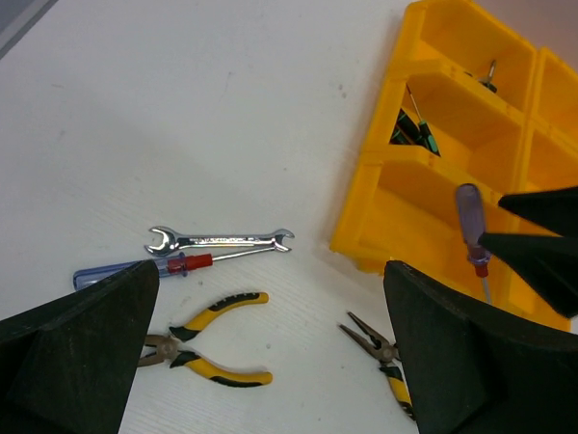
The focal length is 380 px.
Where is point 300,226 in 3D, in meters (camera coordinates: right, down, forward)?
(0.012, 0.010, 0.410)

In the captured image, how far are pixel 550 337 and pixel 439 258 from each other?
16.16 inches

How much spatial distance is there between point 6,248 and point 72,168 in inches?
3.49

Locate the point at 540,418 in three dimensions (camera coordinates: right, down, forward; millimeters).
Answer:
(42, 33, 61)

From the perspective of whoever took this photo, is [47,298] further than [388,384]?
No

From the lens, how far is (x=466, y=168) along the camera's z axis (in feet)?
1.665

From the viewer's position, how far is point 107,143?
362mm

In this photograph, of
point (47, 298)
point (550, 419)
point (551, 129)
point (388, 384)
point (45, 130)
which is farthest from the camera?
point (551, 129)

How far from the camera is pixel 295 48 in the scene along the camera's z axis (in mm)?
457

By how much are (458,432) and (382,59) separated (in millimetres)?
494

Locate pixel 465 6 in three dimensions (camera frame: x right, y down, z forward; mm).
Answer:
(219, -261, 471)

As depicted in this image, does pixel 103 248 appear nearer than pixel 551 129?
Yes

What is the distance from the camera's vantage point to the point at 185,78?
0.403 meters

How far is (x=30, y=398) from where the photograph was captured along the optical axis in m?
0.075

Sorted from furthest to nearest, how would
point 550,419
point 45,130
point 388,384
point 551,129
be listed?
point 551,129 > point 388,384 > point 45,130 > point 550,419

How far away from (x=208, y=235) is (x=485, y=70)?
454 millimetres

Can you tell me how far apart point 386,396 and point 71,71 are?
18.28 inches

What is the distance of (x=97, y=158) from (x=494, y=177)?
1.454ft

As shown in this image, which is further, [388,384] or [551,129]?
[551,129]

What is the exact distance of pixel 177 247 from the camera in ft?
1.187

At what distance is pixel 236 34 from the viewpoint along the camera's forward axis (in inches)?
17.11

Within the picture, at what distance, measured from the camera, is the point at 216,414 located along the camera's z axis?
1.122 feet

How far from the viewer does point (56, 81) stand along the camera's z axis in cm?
35.8
